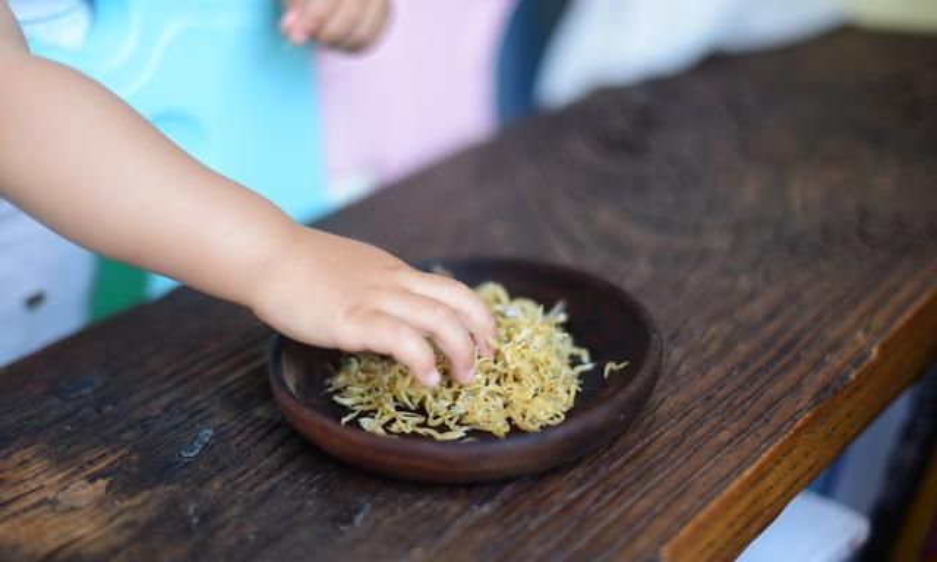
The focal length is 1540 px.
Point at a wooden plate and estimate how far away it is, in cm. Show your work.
Location: (489, 452)
Edges: (299, 429), (659, 347)
Size in pixels = sqrt((659 - 299)^2 + (429 - 347)^2) = 369 px
Physical size: about 15.0 cm
Depth = focal length * physical size / size in pixels = 1540 * 15.0 / 369 = 62.6 cm
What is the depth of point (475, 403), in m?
0.631
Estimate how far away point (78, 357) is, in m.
0.724
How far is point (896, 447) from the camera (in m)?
0.883
